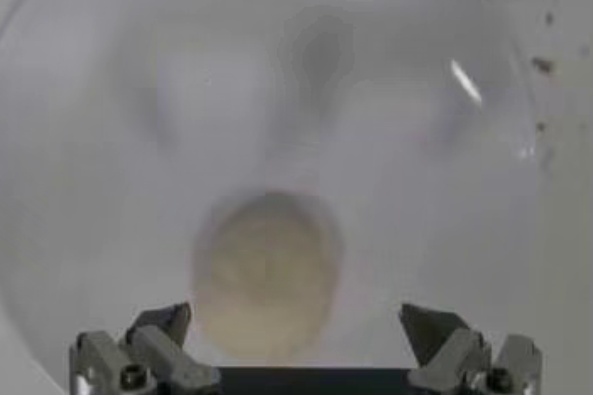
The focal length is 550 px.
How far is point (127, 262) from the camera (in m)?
0.316
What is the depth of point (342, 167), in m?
0.331
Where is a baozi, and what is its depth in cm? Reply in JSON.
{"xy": [266, 269], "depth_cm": 32.5}
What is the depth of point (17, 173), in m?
0.296
